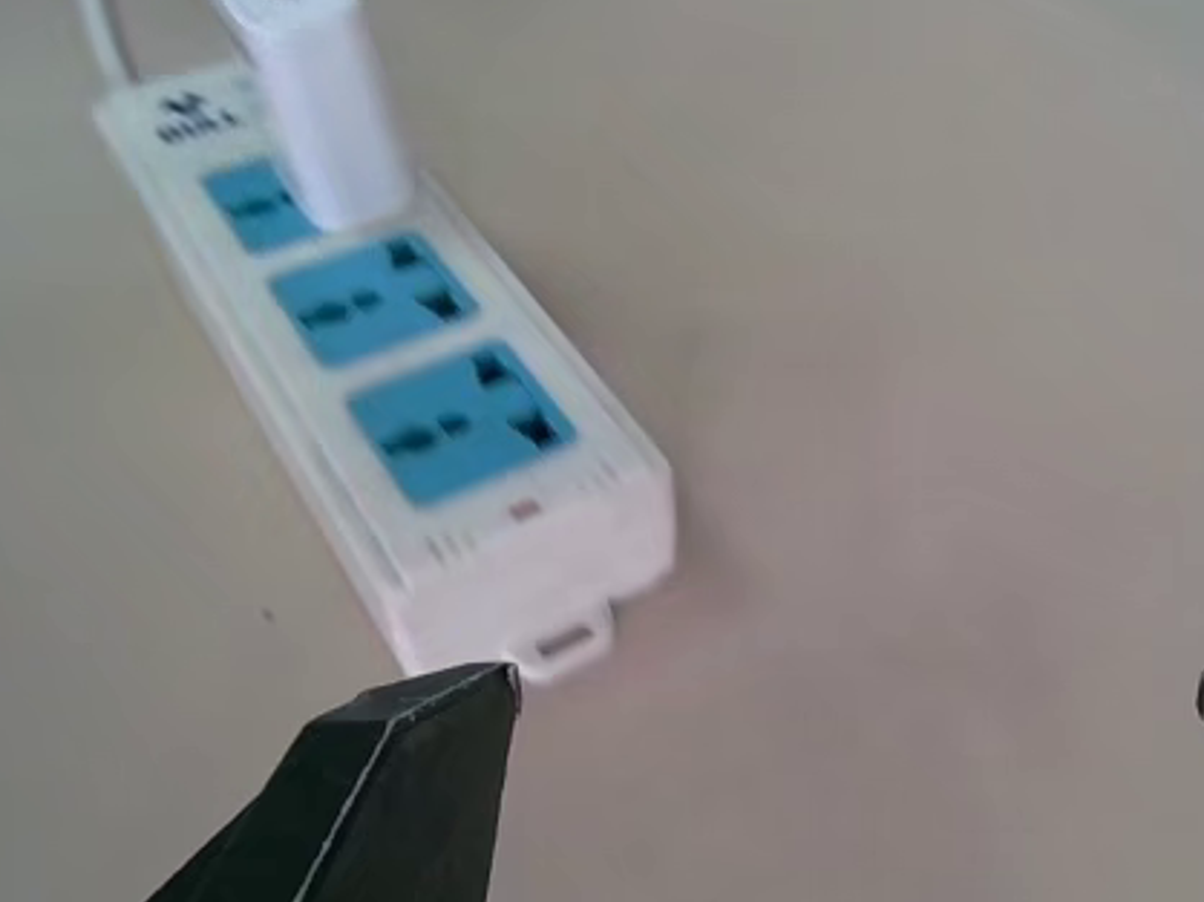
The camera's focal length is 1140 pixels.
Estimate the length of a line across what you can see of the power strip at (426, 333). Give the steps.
Real size ≈ 6.0 cm
Edges: (263, 428), (517, 281)
Apparent size = √((517 − 263)² + (428 − 281)²) = 293 px
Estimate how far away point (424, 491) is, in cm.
20.6
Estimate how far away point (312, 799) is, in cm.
6.9
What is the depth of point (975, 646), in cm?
24.4
